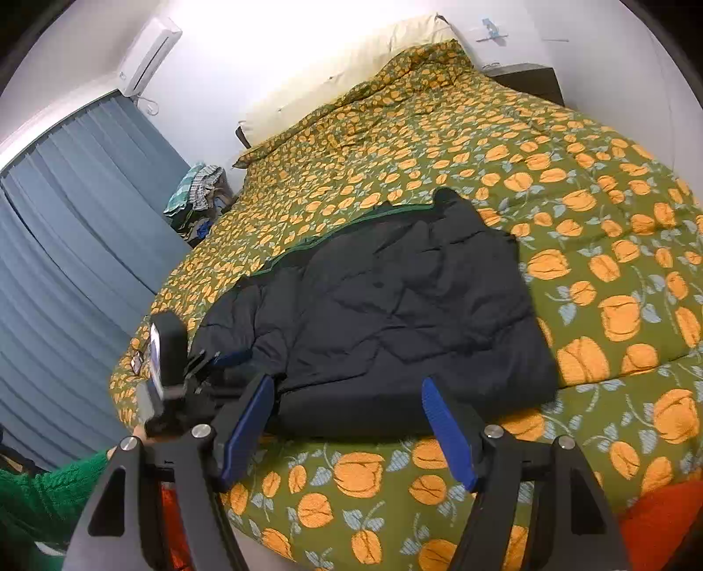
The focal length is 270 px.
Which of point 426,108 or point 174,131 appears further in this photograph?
point 174,131

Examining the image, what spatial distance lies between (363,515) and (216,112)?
7.852ft

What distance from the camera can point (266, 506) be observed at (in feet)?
0.647

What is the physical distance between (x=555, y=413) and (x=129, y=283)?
7.347 feet

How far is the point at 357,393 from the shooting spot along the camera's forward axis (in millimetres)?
191

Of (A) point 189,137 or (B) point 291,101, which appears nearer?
(B) point 291,101

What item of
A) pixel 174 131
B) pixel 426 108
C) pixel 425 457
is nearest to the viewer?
pixel 425 457

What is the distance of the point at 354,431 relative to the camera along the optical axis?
0.197 metres

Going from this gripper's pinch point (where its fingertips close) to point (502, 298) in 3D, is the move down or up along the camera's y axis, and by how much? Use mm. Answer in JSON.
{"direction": "up", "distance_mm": 40}

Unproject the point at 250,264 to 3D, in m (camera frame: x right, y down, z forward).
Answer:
(-0.233, -0.097, 0.639)

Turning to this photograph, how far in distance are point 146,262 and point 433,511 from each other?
221.8cm

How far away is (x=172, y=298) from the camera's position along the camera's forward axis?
36.97 inches

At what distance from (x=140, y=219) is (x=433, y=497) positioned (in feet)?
7.614

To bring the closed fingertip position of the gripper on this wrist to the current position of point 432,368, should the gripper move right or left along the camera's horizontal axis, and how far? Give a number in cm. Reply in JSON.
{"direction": "right", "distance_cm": 6.1}

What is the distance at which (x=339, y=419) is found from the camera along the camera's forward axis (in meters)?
0.197

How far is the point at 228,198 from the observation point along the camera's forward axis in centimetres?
217.5

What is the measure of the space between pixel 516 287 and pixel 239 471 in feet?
0.711

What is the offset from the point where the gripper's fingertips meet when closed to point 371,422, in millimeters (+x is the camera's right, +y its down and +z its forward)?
(18, 52, 59)

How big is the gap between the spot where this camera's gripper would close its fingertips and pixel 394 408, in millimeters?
71

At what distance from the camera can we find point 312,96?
126.7cm

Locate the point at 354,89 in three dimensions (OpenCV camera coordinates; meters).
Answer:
(0.050, -1.156, 1.136)

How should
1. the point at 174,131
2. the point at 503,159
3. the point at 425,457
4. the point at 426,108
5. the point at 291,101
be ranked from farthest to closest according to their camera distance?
1. the point at 174,131
2. the point at 291,101
3. the point at 426,108
4. the point at 503,159
5. the point at 425,457

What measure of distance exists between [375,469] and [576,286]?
0.773ft

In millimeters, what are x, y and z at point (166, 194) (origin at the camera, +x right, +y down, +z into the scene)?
(-1551, -945, 1850)

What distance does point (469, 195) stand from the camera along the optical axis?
1.257ft

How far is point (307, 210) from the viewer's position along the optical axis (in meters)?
0.685

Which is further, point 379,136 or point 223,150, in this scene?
point 223,150
